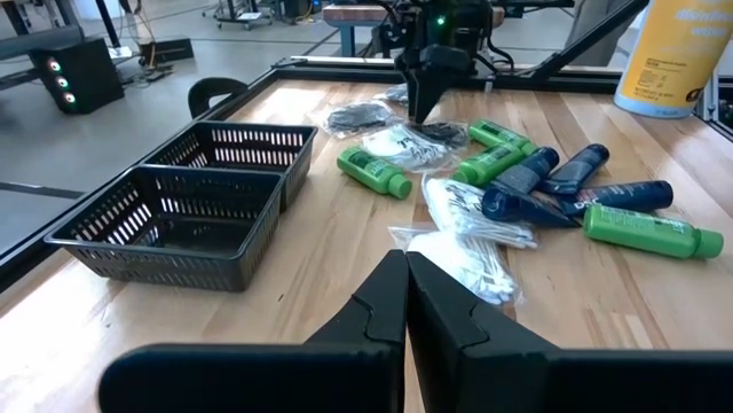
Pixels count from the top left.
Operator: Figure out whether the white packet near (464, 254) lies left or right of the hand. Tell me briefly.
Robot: I'd say right.
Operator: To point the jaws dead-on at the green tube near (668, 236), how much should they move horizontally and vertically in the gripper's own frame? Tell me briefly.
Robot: You'd move 25.0 cm to the right and 7.6 cm down.
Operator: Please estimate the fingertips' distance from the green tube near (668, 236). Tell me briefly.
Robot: It measures 32.7 cm.
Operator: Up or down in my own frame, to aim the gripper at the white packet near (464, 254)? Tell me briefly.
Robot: Go down.
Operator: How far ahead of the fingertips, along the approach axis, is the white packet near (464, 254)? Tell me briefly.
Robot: 17.7 cm from the fingertips.
